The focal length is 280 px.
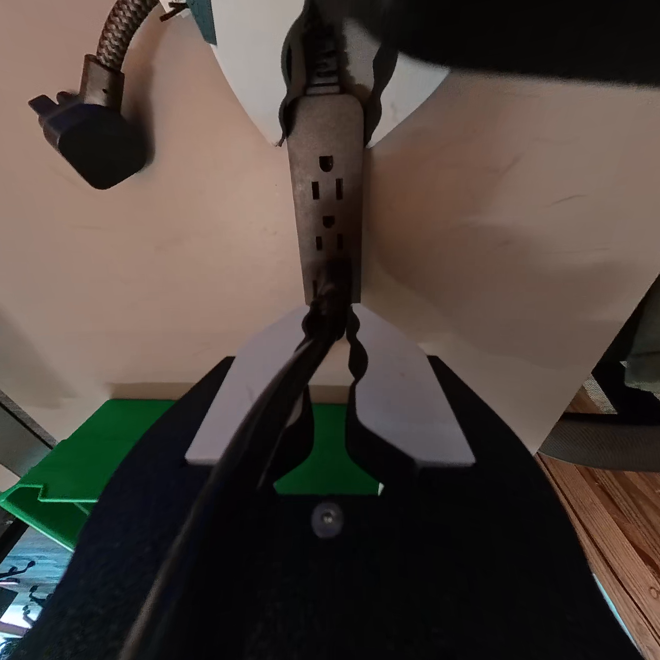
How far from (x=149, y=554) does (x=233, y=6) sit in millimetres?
135

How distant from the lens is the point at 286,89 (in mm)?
106

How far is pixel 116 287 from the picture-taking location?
0.700 feet

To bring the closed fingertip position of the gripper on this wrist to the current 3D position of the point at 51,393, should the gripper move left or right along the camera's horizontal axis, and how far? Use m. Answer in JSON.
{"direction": "left", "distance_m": 0.289}

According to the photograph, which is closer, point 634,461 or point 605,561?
point 634,461

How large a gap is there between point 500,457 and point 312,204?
0.465ft

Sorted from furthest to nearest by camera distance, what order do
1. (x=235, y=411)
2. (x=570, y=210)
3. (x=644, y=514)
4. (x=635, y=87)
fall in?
(x=644, y=514), (x=570, y=210), (x=635, y=87), (x=235, y=411)

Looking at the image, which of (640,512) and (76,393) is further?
(640,512)

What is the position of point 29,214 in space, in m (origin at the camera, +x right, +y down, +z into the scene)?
(-0.199, -0.076, 0.183)

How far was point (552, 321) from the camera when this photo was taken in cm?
22.3

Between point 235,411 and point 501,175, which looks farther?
point 501,175

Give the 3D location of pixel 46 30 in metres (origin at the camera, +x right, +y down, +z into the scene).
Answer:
(-0.135, -0.143, 0.132)

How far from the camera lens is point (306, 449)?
0.075m

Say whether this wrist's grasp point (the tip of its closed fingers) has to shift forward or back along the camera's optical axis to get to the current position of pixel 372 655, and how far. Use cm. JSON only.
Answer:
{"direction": "back", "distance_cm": 10.7}

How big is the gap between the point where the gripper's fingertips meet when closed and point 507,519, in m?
0.107

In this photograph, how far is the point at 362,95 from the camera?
5.67 inches

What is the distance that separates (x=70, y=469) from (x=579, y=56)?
1.084 feet

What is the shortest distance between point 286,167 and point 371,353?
131 mm

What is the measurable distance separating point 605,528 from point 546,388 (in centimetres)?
62.0

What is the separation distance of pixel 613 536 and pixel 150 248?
945 mm

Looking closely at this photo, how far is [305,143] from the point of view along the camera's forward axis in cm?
13.7

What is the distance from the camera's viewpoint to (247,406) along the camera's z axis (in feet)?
0.246

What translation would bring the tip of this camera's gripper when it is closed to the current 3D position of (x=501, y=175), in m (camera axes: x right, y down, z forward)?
(0.102, -0.080, 0.020)

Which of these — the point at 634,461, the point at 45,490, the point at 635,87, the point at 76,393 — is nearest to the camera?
the point at 635,87

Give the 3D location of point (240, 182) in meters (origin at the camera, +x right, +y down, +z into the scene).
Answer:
(-0.054, -0.090, 0.169)

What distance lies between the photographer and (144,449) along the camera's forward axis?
0.211ft

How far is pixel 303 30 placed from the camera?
0.124 meters
